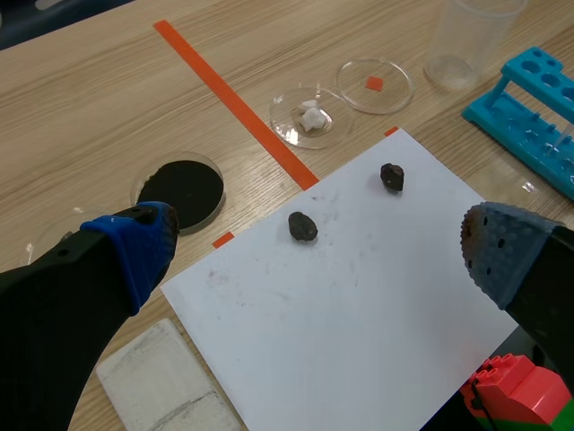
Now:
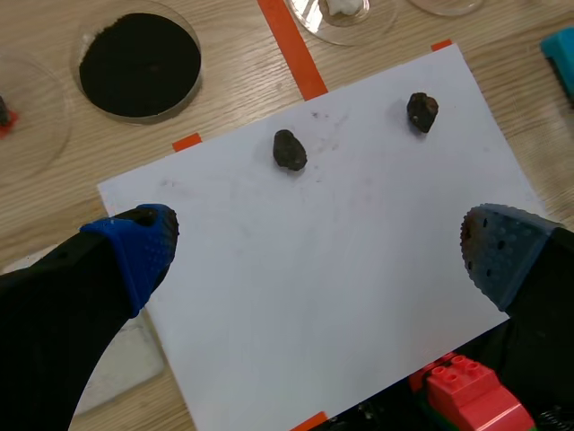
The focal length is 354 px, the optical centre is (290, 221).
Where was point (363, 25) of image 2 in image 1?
[331, 132]
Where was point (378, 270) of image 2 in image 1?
[400, 302]
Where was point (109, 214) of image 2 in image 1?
[173, 307]
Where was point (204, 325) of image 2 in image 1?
[268, 383]
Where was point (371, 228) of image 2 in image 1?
[383, 270]
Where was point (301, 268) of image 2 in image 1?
[336, 316]
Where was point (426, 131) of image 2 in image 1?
[401, 189]
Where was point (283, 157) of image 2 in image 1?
[299, 232]
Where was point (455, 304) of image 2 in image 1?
[474, 316]
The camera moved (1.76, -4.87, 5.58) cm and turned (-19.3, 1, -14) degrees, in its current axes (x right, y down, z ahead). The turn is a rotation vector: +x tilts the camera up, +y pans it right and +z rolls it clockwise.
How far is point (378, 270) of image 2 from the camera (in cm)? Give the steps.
In image 1: (400, 302)
Lens distortion: small
With the camera's turn undone = (400, 302) rotated by (19.3, -1, 14) degrees = (382, 205)
Shift in y = 205 - 270 = -65 px
Pixels from centre = 205 - 221 = -16 px
Depth = (focal length * move down - pixels from centre * move ahead) / shift = (354 * (-4.87) - (-16) * 5.58) / (-65) = (-1723.98 - (-89.28)) / (-65) = -1634.7 / (-65) = 25.1 cm
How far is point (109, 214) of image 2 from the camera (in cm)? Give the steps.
In image 1: (173, 307)
Lens distortion: small
With the camera's turn undone = (173, 307) rotated by (19.3, -1, 14) degrees = (165, 156)
Shift in y = 156 - 214 = -58 px
Pixels from centre = 156 - 221 = -65 px
Depth = (focal length * move down - pixels from centre * move ahead) / shift = (354 * (-4.87) - (-65) * 5.58) / (-58) = (-1723.98 - (-362.7)) / (-58) = -1361.28 / (-58) = 23.5 cm
